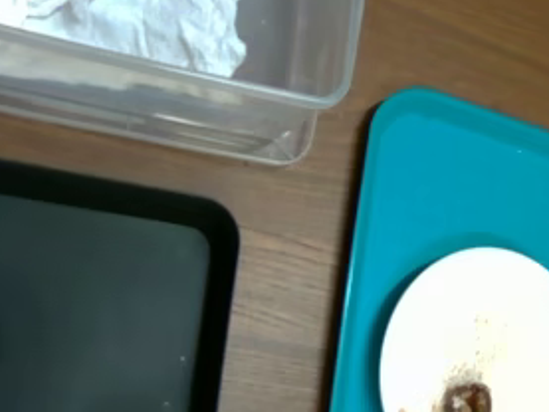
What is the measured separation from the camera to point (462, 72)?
1.691 feet

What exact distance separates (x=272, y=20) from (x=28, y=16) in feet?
0.51

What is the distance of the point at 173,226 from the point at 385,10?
24.0 centimetres

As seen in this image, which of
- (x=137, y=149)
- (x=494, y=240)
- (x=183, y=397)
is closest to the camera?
(x=183, y=397)

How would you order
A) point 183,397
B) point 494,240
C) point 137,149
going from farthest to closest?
1. point 494,240
2. point 137,149
3. point 183,397

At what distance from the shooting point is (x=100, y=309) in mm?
403

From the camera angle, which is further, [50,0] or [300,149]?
[300,149]

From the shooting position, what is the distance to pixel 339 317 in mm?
438

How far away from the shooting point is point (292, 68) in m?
0.47

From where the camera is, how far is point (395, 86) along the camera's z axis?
495 mm

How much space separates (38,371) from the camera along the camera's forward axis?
15.28 inches

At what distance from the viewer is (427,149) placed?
19.15 inches

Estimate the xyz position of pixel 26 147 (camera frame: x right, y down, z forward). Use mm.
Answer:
(-140, -33, 417)

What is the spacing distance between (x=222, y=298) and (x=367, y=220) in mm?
115

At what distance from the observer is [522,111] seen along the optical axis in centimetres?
52.3

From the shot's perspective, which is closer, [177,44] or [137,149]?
[177,44]

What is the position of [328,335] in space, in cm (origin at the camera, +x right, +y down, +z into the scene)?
(3.7, 8.8, 43.4)

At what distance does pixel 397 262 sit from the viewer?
0.46m

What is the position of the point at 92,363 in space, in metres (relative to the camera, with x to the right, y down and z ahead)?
(-0.102, 0.091, 0.395)

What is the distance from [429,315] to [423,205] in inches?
3.32

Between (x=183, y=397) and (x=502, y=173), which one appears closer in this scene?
(x=183, y=397)

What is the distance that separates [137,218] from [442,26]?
0.942ft

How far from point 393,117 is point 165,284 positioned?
0.20 metres
